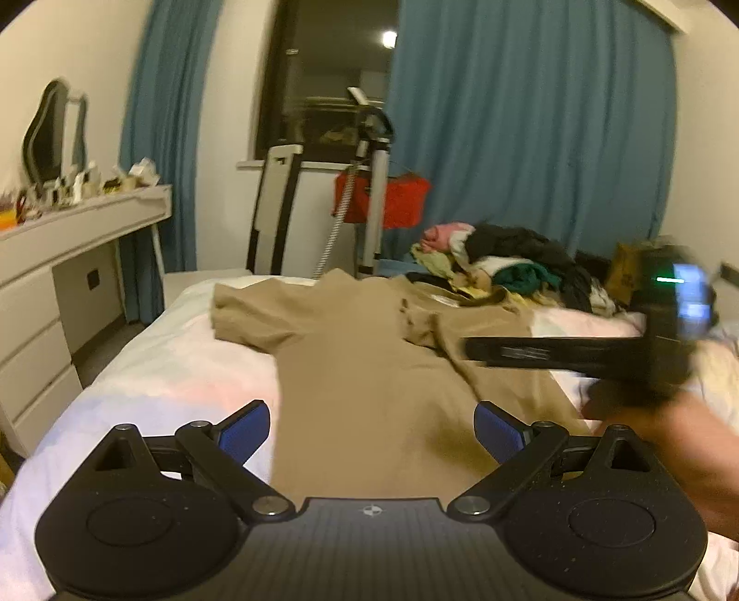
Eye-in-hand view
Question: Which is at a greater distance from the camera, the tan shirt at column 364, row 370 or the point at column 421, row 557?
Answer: the tan shirt at column 364, row 370

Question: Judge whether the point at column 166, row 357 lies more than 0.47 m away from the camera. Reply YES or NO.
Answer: NO

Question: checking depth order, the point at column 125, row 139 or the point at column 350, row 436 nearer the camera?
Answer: the point at column 350, row 436

